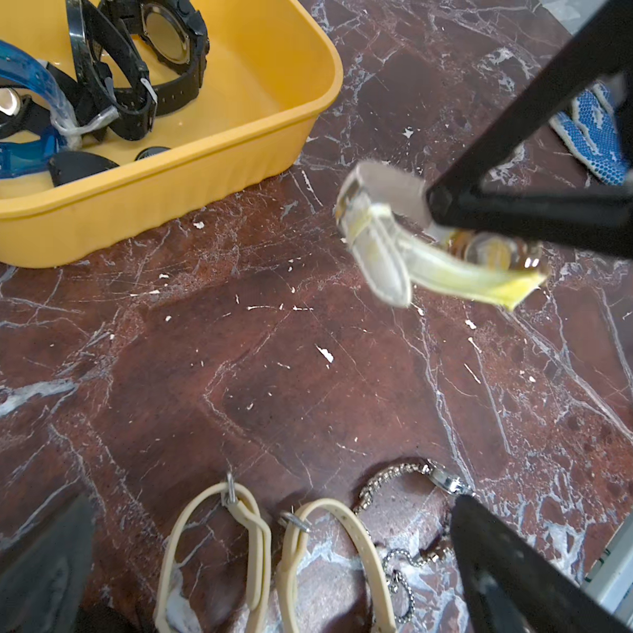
Quick one: fingertip distance to the black round-faced watch seen at (169, 25)?
A. 0.28 meters
B. 0.20 meters
C. 0.41 meters
A.
Which side of the fingers is the cream strap seen at (295, 537) on, and how far over? Round it.
right 0.01 meters
by how far is the cream strap seen at (295, 537) above or below the gripper axis in the wrist cam image
A. down 0.07 meters
B. up 0.07 meters
A.
aligned with the shallow yellow plastic storage box seen at (236, 137) within 0.04 meters?
A. Yes
B. No
B.
Forward gap along the gripper's axis between gripper tips and the cream strap seen at (295, 537)?
A. 0.13 meters
B. 0.04 meters
C. 0.07 meters
B.
Compute the distance along the gripper's forward axis from the finger tips to the shallow yellow plastic storage box seen at (236, 137).
A. 0.14 meters
B. 0.27 meters
A.
